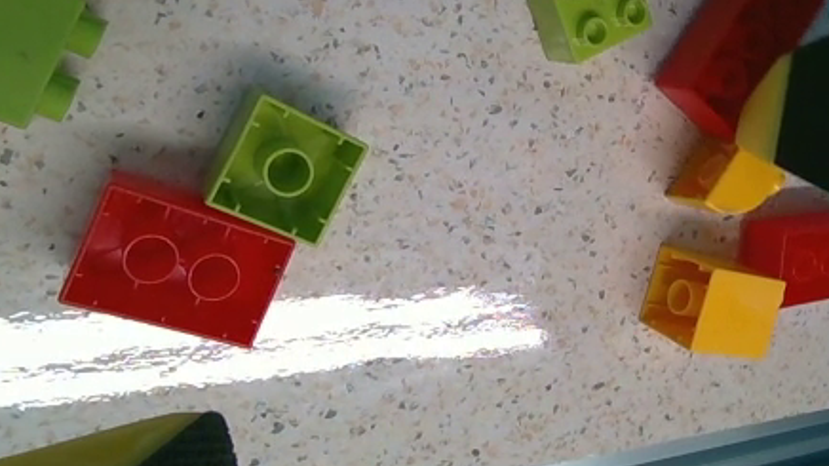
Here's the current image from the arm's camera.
For the green brick located at (18,21), the stationary target, which direction must the red lego located at (166,259) be moved horizontally in the image?
Left.
Someone wants to drag the green lego located at (588,6) to the red lego located at (166,259). Do they drag it right or left in the picture?
Left.
Which way does the green brick located at (18,21) have to go in the picture to reach the red lego located at (166,259)? Up or down?
Down.
Which vertical direction in the frame gets the red lego located at (166,259) over to the green lego located at (588,6)?
Up.
Seen from the camera, does the green brick located at (18,21) appear farther or closer than the green lego located at (588,6)?
Closer.
